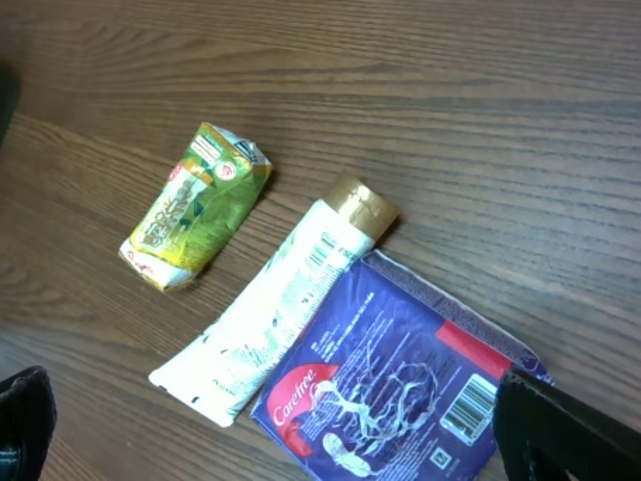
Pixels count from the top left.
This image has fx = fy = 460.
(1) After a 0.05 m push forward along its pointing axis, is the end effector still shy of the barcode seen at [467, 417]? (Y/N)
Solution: Y.
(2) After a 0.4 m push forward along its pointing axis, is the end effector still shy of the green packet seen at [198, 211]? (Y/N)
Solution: N.
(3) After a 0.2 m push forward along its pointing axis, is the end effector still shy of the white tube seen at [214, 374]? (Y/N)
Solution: N.
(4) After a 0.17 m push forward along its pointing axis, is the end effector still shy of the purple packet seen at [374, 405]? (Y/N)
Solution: N.
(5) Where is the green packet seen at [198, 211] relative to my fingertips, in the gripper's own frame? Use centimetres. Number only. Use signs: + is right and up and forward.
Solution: (-5.8, -6.7, 25.7)
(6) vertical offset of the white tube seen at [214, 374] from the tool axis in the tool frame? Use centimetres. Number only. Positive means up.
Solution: -15.5
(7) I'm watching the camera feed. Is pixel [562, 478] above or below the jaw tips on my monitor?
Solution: Below.
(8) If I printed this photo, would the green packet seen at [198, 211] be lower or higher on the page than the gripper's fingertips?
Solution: Higher.
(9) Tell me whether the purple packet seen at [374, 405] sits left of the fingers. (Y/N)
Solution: N.
